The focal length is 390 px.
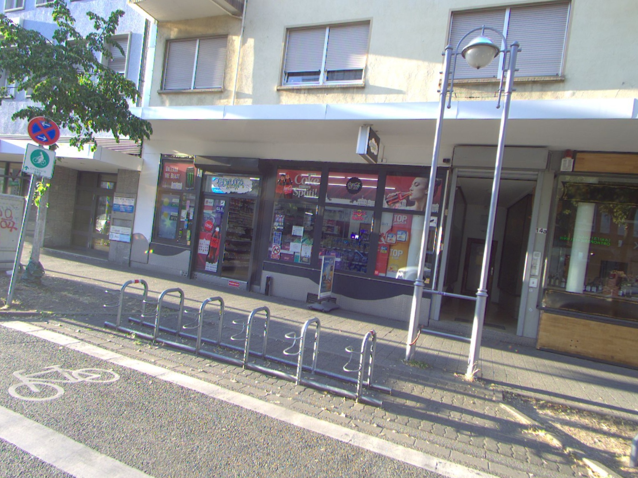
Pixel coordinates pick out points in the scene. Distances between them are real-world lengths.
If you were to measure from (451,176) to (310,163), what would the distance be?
322 centimetres

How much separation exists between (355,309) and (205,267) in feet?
14.3

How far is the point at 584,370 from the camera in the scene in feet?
20.8

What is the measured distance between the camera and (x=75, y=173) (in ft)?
45.7

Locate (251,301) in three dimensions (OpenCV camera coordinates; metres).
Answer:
(-1.51, 1.34, 8.71)

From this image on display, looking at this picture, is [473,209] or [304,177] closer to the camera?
[304,177]

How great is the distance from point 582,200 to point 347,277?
4.76m

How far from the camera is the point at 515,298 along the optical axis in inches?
400

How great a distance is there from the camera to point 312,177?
9428 mm

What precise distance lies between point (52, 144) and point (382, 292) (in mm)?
6559

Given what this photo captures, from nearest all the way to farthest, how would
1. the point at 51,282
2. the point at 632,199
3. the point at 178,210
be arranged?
the point at 632,199 < the point at 51,282 < the point at 178,210

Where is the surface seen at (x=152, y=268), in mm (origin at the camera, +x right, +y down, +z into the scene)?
(-4772, 828, 11278)

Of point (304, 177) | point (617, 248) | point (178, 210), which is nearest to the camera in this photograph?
point (304, 177)

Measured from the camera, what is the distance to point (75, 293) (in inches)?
288

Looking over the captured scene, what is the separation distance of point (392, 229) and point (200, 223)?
17.1ft

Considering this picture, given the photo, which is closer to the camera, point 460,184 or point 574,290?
point 574,290

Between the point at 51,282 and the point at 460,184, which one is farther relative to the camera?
the point at 460,184

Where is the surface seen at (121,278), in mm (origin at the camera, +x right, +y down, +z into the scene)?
(-4874, 931, 9671)

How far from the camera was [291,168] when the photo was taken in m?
9.63

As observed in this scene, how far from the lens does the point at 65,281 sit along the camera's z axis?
829 cm

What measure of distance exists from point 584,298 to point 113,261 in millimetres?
11968

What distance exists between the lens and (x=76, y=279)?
28.5 ft

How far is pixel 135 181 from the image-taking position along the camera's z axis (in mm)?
11640
